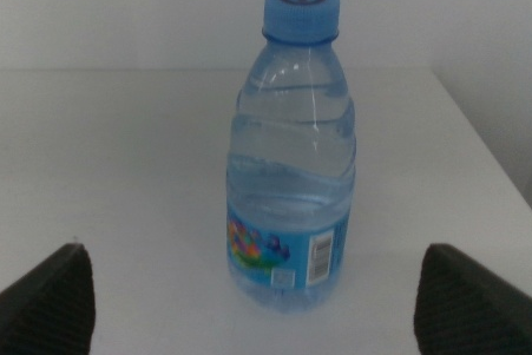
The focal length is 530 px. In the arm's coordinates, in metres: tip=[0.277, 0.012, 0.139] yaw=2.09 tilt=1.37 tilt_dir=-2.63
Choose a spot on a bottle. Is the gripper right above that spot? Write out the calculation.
Bottle: pixel (291, 155)
Where the gripper would land: below the picture
Offset right in the picture ~ 0.025 m
Offset up in the picture ~ 0.124 m
Picture right, in the arm's axes = (cos(yaw), sin(yaw)) = (cos(2.09), sin(2.09)) = (-0.496, 0.868)
Picture up, in the arm's axes = (-sin(yaw), cos(yaw)) = (-0.868, -0.496)
Move = offset right * picture right + offset up * picture up = 0.025 * (-0.496, 0.868) + 0.124 * (-0.868, -0.496) = (-0.120, -0.040) m
Goal = tip + move = (0.277, 0.012) + (-0.120, -0.040) = (0.157, -0.028) m
Distance to move = sqrt((-0.120)**2 + (-0.040)**2) = 0.126 m
Lined up (within 0.02 m)? 0.126 >= 0.02, so no
